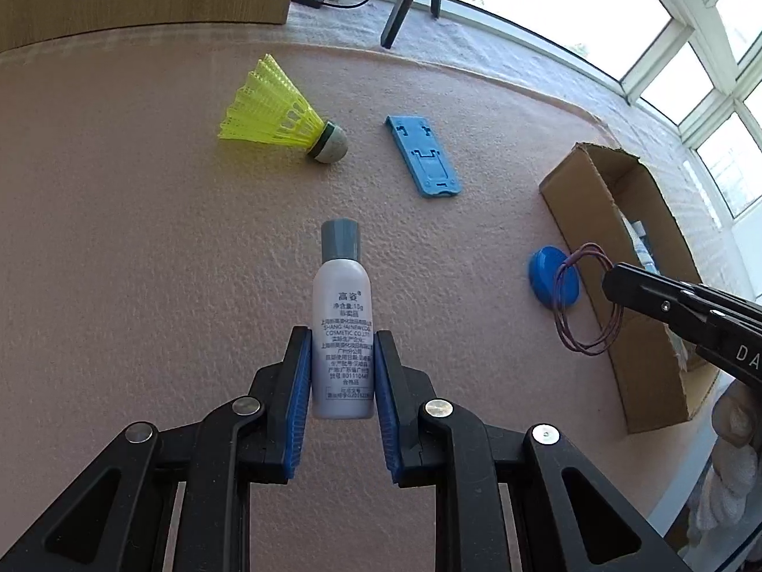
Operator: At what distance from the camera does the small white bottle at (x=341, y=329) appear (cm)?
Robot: around 11.2 centimeters
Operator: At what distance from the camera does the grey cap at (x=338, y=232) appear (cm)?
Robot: around 13.0 centimeters
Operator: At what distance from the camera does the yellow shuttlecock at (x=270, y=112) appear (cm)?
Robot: around 19.4 centimeters
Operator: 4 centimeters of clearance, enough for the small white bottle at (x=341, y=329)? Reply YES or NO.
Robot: YES
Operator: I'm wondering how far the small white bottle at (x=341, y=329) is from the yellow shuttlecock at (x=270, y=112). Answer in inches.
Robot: around 5.4 inches
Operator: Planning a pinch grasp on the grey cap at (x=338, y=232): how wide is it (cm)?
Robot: around 1.4 centimeters
